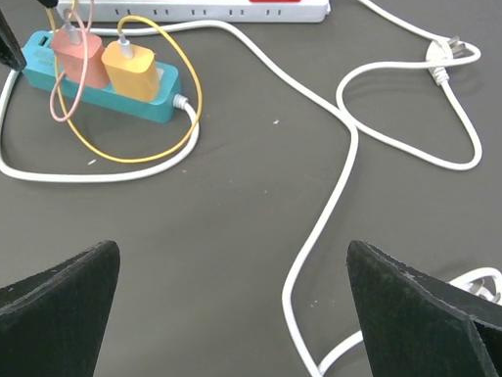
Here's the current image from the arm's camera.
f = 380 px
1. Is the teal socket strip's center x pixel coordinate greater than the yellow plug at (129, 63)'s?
no
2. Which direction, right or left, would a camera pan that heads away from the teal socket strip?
right
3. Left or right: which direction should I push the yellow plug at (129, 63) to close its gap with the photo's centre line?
right
